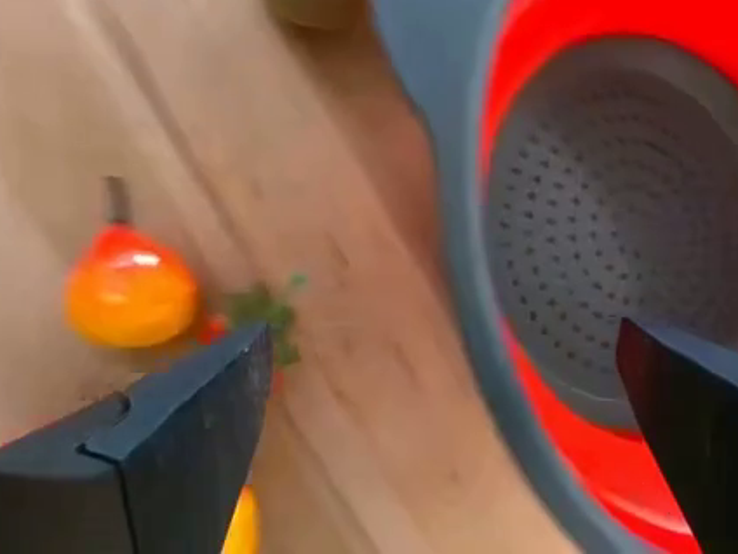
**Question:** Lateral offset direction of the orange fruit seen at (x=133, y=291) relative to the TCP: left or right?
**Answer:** The orange fruit seen at (x=133, y=291)? left.

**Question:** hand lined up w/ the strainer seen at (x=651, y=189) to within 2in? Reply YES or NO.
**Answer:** NO

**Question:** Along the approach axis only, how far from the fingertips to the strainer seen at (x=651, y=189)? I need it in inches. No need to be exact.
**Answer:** About 4in.

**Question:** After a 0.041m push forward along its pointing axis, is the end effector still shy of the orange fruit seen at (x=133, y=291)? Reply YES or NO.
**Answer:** NO

